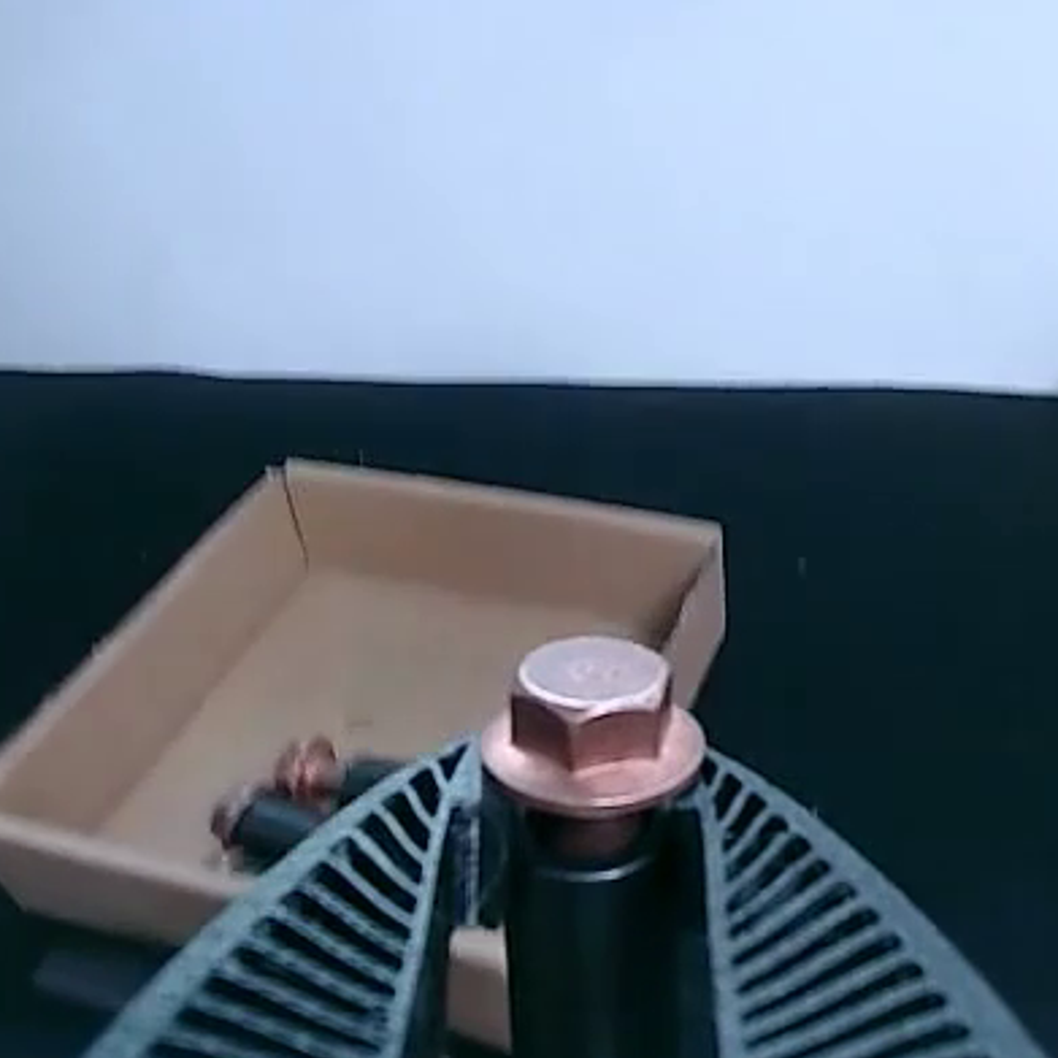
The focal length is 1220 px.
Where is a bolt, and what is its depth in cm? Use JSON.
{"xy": [596, 718], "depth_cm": 11.9}
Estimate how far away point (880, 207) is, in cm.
47.1
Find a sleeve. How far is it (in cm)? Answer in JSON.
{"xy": [588, 972], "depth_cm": 12.5}
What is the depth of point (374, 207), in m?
0.502
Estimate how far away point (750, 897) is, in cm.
10.5
